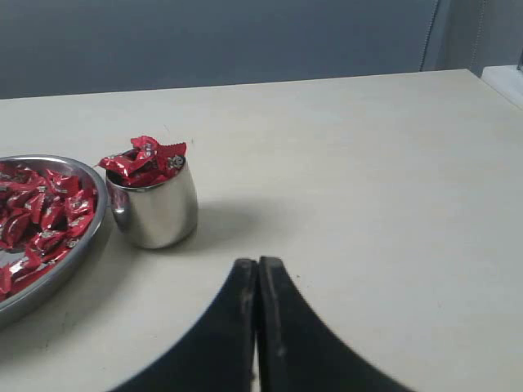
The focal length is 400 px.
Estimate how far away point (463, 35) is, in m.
0.923
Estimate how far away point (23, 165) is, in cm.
43.4
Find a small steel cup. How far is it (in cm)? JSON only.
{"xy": [155, 216], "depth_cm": 33.6}
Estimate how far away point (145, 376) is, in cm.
6.3
